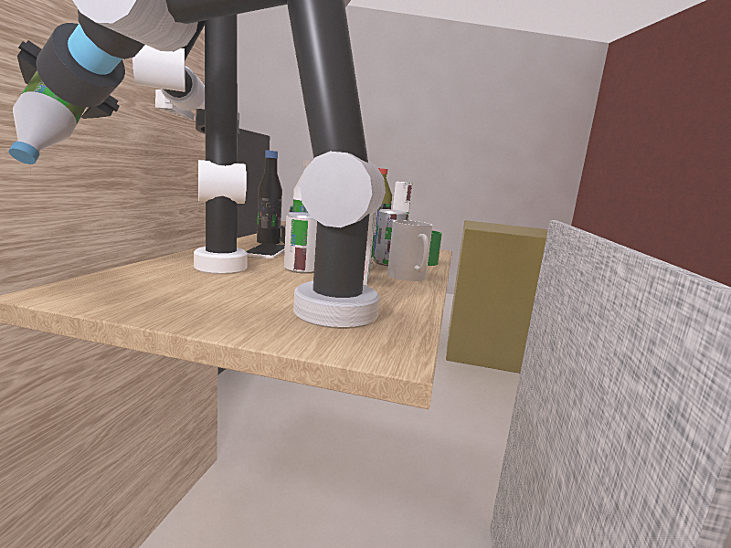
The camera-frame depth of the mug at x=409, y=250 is 800 millimetres.
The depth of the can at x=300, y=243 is 776 millimetres.
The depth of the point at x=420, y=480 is 1579 millimetres.
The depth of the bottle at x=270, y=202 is 1034 millimetres.
